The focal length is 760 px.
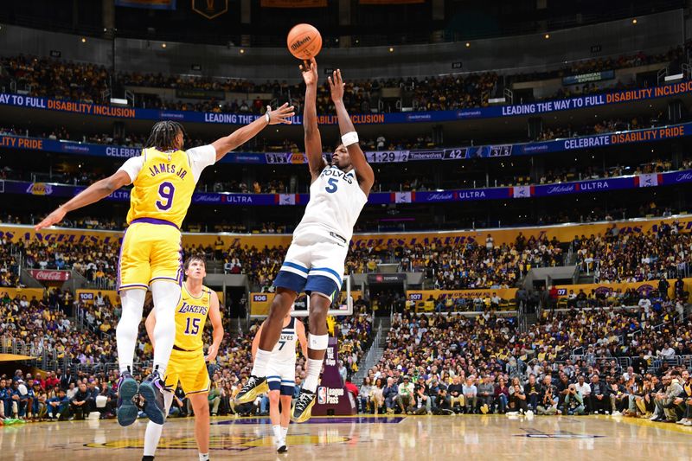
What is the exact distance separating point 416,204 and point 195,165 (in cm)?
4336

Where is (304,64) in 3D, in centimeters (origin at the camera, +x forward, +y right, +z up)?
(796, -43, 174)

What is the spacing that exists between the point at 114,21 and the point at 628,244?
1469 inches

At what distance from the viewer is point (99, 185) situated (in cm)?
677

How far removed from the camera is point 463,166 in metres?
50.9

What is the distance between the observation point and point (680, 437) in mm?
13992

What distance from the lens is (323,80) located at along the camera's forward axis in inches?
2158

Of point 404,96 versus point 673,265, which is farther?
point 404,96

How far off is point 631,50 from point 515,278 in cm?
1966

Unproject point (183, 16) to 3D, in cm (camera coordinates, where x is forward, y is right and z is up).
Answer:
(5491, -1175, 1547)

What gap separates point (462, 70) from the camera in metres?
53.6

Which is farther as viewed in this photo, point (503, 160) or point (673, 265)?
point (503, 160)

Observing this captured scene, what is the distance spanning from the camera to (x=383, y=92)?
5247 cm

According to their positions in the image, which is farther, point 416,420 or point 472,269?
point 472,269

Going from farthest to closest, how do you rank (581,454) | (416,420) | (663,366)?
(663,366), (416,420), (581,454)

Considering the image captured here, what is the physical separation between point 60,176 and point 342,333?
70.7 ft

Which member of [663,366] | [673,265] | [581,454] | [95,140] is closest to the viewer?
[581,454]

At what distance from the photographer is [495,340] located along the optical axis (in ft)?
106

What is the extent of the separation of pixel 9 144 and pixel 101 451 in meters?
36.0

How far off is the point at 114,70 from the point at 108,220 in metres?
11.5

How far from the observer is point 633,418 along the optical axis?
22047 mm

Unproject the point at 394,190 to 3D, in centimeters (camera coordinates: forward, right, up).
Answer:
(4822, 305, 253)

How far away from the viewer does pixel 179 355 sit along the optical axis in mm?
9070
